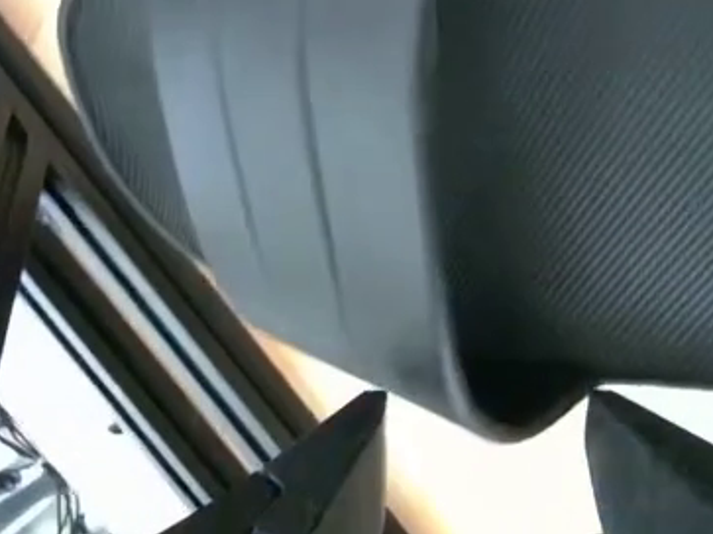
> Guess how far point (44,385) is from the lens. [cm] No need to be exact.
30 centimetres
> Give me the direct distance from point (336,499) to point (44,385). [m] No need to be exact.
0.27 metres
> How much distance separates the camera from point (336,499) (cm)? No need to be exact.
7 centimetres
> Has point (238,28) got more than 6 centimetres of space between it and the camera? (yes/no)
Yes
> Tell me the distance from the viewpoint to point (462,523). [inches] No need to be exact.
8 inches
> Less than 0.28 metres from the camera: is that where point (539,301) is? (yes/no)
Yes
